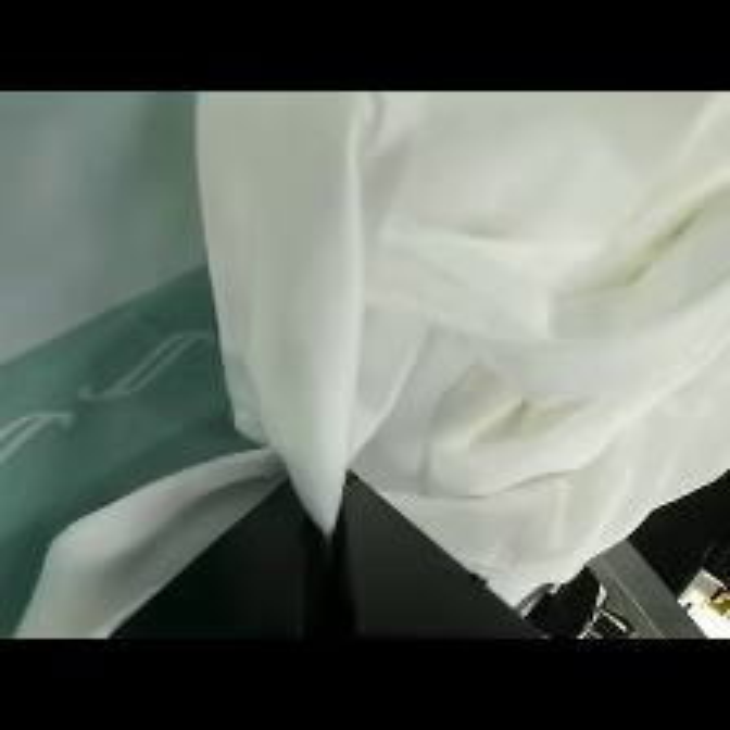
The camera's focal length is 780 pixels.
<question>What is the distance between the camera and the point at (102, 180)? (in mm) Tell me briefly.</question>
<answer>Looks like 135mm.</answer>
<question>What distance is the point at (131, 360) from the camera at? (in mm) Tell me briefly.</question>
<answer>Around 165mm.</answer>
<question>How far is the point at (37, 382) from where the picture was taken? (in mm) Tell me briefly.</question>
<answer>150mm, roughly.</answer>
